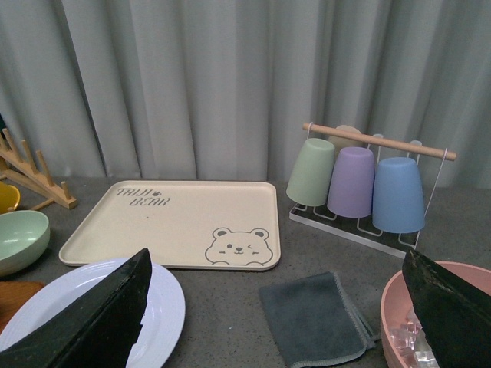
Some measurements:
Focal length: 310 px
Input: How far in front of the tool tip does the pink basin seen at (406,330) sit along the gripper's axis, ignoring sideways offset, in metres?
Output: 0.152 metres
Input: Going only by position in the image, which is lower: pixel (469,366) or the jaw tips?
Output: Pixel (469,366)
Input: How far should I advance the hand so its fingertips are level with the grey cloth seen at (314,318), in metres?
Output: 0.189 metres
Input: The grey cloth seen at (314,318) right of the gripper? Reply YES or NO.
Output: YES
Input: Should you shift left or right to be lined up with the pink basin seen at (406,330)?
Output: Right
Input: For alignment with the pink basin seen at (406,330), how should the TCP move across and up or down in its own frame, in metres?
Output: Right 0.183 metres, down 0.257 metres
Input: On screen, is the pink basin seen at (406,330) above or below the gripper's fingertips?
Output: Below
